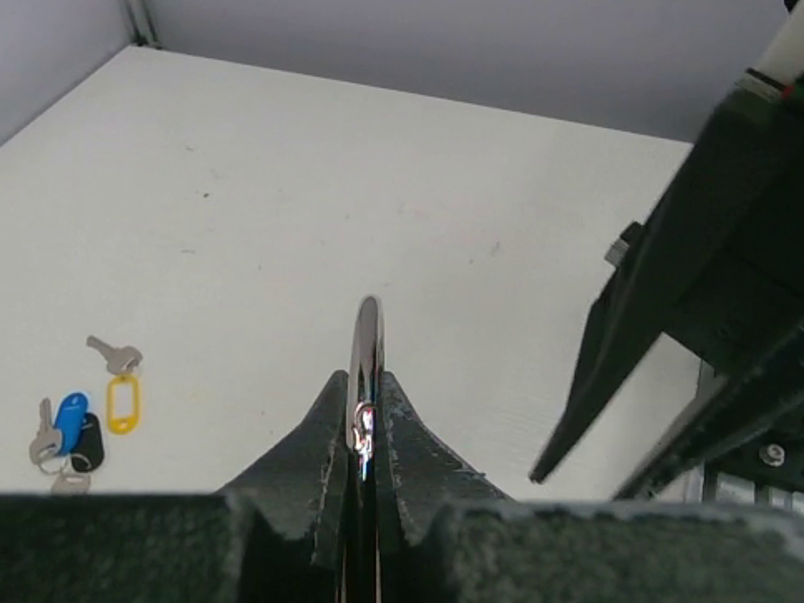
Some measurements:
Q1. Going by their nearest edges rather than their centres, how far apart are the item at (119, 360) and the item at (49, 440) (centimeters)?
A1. 4.5

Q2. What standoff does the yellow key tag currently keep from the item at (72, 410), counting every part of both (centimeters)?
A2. 1.3

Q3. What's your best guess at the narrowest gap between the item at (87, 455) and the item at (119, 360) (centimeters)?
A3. 3.8

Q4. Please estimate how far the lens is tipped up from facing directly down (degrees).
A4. 41

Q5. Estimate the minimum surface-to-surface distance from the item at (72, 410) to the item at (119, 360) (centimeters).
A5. 2.6

